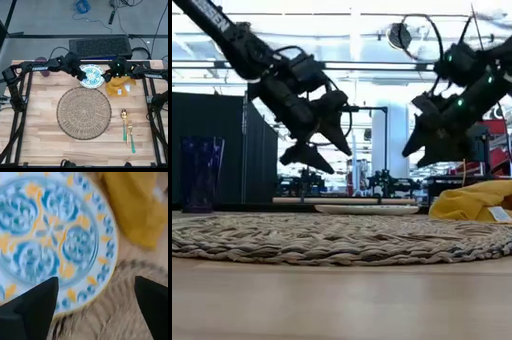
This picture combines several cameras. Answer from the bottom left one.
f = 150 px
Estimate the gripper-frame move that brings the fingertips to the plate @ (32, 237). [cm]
left: 7.1 cm / up: 1.5 cm / forward: 8.4 cm
